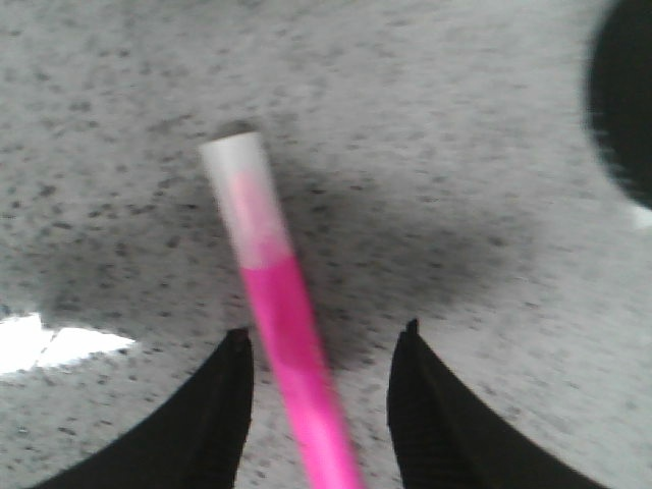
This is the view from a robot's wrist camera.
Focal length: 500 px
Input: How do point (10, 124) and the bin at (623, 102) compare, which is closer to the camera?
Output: point (10, 124)
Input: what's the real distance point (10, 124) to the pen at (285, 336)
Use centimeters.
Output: 8.9 centimeters
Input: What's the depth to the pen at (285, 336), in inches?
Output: 5.5 inches
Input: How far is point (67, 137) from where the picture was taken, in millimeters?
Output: 132 millimeters
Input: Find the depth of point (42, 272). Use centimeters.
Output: 13.4 centimeters
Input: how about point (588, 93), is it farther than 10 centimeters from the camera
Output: yep
